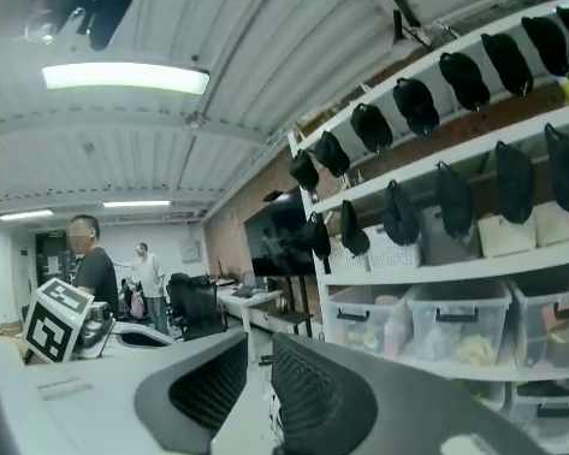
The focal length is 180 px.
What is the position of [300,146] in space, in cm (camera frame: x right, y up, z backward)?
(10.7, 52.4, -113.7)

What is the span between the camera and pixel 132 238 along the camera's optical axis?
3.77 m

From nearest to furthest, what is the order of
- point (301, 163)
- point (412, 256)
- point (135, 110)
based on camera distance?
point (412, 256), point (301, 163), point (135, 110)

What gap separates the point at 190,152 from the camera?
2394mm

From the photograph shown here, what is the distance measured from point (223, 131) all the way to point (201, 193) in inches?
82.61

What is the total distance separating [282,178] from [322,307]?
1.68 meters

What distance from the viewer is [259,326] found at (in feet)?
9.52

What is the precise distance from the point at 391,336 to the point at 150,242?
5262 mm

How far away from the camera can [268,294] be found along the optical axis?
216.8cm

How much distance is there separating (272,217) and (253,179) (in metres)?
1.33

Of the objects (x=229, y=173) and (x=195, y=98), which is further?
(x=229, y=173)

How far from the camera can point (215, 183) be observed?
359.6cm

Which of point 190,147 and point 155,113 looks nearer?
point 155,113

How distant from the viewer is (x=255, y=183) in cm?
279.5

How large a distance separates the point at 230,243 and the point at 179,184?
63.07 inches

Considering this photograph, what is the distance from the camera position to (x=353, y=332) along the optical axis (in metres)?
0.84

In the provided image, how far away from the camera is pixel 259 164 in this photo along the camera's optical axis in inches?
98.63

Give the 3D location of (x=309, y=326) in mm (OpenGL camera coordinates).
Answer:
(260, -941, -1587)

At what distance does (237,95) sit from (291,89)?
0.58 m

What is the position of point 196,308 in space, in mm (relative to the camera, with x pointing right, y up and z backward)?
(-1236, -1153, -2225)

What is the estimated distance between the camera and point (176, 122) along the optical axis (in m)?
1.62

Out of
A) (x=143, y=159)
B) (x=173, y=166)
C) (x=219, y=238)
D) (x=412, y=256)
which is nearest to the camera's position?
(x=412, y=256)

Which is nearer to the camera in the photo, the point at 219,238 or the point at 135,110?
the point at 135,110
